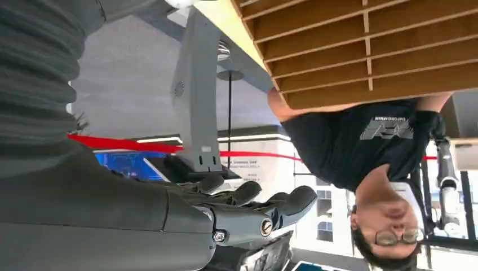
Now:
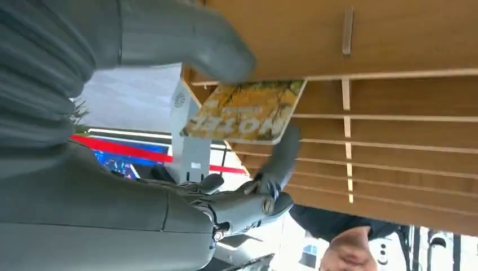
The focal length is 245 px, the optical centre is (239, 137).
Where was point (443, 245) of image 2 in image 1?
[454, 187]
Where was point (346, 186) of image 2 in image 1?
[365, 72]
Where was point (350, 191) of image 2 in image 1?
[369, 75]
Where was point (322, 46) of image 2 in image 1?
out of view
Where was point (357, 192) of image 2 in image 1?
[375, 74]
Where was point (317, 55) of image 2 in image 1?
out of view
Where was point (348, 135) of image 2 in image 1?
[365, 4]
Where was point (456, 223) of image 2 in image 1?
[462, 79]
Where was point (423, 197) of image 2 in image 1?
[431, 60]
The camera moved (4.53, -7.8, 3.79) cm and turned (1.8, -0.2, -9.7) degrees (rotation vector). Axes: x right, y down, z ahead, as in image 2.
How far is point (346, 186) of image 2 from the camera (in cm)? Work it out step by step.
Same point in image 1: (365, 72)
Lens distortion: small
Corrected for the turn = (365, 72) rotated by (-1.8, 0.2, 9.7) degrees = (374, 102)
Shift in y = 102 - 186 = -84 px
Pixels from centre = 102 - 137 = -35 px
Depth = (focal length · move down - pixels from centre · move ahead) / shift = (245 · (-7.8) - (-35) · 3.79) / (-84) = (-1911 - (-132.65)) / (-84) = -1778.35 / (-84) = 21.2 cm
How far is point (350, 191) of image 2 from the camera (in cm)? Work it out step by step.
Same point in image 1: (369, 75)
Lens distortion: small
Corrected for the turn = (369, 75) rotated by (-1.8, 0.2, 9.7) degrees = (377, 106)
Shift in y = 106 - 191 = -85 px
Pixels from centre = 106 - 137 = -31 px
Depth = (focal length · move down - pixels from centre · move ahead) / shift = (245 · (-7.8) - (-31) · 3.79) / (-85) = (-1911 - (-117.49)) / (-85) = -1793.51 / (-85) = 21.1 cm
